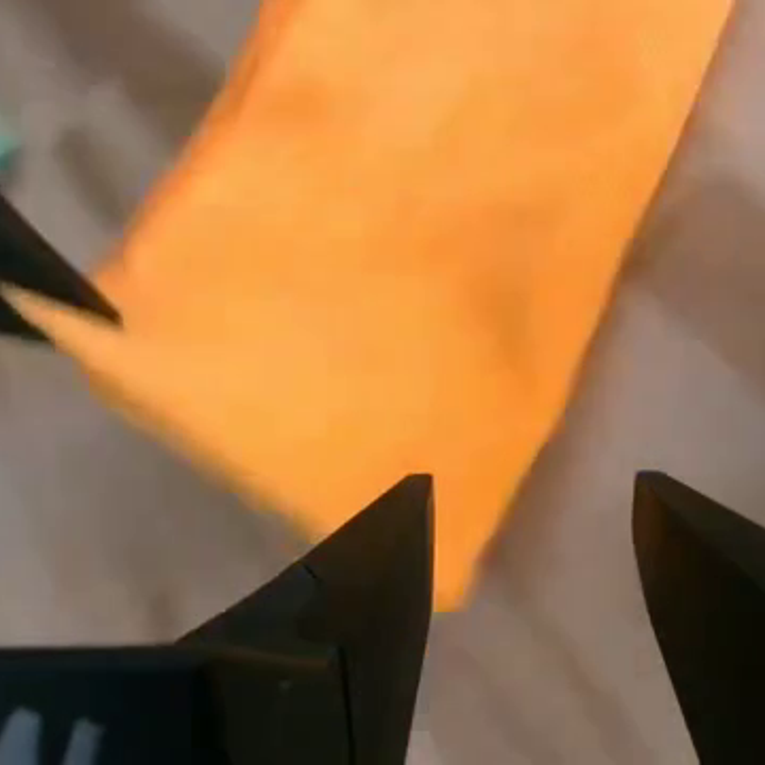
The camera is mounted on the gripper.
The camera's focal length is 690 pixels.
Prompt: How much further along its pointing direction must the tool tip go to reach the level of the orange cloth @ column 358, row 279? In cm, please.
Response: The orange cloth @ column 358, row 279 is 12.1 centimeters ahead.

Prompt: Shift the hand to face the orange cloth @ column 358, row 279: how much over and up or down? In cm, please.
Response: 4.8 centimeters to the left and 1.0 centimeters up in the gripper frame.

